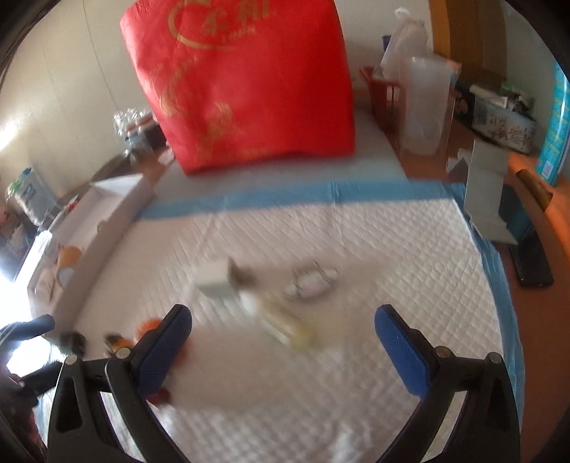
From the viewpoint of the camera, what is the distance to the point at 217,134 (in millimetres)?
245

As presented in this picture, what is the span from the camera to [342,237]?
19.1 centimetres

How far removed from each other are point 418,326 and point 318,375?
7.9 centimetres

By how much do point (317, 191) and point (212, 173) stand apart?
0.169m

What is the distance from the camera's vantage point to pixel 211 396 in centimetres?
12.2

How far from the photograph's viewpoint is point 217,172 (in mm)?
310

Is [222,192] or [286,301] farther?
[222,192]

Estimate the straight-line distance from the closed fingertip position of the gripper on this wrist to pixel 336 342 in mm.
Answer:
49

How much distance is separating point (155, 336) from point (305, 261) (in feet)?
0.433

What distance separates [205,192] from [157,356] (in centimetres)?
24.6

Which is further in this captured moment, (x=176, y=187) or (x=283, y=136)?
(x=176, y=187)

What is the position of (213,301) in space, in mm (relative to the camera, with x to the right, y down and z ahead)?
(-59, 51, 174)

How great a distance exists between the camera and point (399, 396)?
0.100m

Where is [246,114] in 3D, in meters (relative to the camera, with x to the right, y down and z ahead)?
(-0.042, -0.144, 0.221)

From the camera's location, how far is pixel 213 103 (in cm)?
21.1

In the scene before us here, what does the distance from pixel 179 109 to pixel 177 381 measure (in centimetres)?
29.4

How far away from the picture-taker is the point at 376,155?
0.873 feet

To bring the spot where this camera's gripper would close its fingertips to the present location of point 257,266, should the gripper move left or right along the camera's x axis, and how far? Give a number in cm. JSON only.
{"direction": "left", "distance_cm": 2.3}

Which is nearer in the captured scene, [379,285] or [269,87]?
[379,285]

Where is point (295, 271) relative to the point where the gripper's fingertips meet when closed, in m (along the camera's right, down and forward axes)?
(0.008, -0.014, 0.032)

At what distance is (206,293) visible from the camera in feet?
0.548

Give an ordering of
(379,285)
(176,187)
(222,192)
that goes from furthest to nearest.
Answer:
(176,187)
(222,192)
(379,285)

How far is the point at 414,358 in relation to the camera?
0.064 metres

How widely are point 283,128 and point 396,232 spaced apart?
0.166m

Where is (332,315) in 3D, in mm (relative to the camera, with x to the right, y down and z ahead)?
(35, 54, 149)

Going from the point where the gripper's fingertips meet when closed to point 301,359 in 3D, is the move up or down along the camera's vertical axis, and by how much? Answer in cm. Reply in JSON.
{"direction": "down", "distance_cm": 4.4}

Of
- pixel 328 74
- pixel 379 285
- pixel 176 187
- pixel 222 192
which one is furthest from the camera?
pixel 176 187
